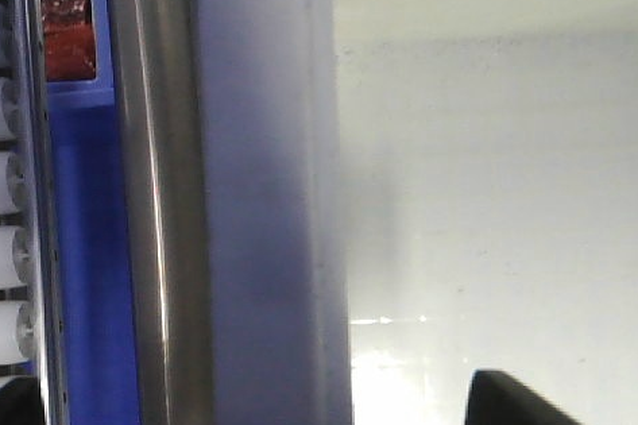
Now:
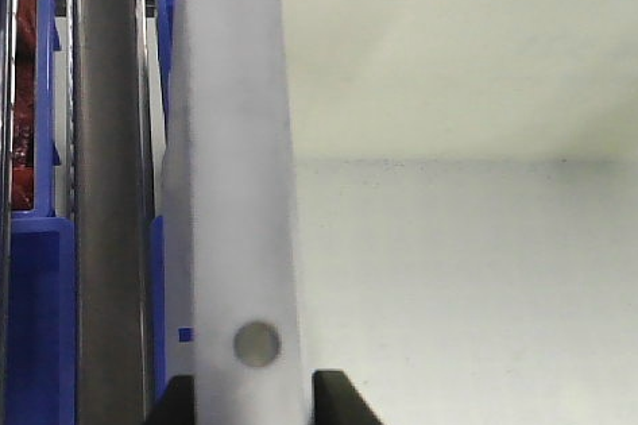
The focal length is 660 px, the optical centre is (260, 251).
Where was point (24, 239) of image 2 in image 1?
[90, 113]
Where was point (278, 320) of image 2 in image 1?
moved
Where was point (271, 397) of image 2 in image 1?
moved
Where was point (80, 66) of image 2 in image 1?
out of view
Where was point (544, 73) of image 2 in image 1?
out of view
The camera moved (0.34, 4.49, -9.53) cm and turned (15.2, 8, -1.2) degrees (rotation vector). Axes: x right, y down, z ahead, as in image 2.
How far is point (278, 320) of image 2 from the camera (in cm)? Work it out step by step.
Same point in image 1: it moved, so can't triangulate
Depth by eye: about 9.1 cm
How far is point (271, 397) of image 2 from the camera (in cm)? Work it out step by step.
Same point in image 1: it moved, so can't triangulate
Depth by eye: about 9.2 cm
